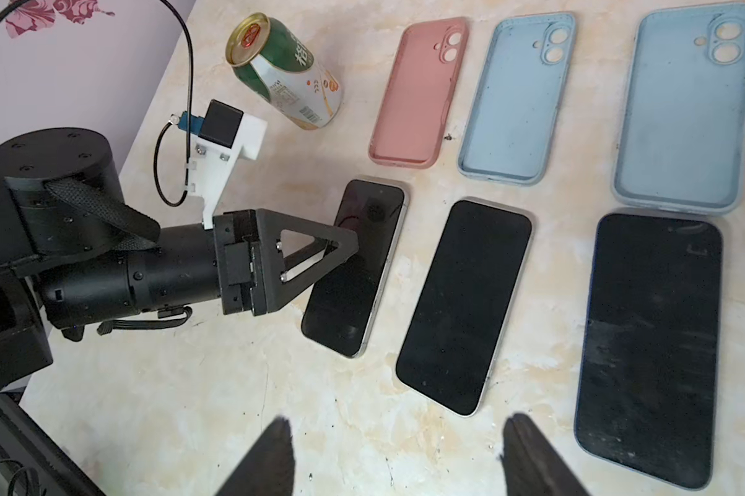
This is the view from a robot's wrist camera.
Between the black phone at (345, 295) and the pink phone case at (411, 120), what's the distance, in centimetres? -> 17.1 centimetres
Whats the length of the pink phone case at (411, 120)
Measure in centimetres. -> 15.5 centimetres
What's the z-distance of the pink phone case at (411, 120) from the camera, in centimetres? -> 41.5 centimetres
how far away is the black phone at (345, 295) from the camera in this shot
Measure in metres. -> 0.379 metres
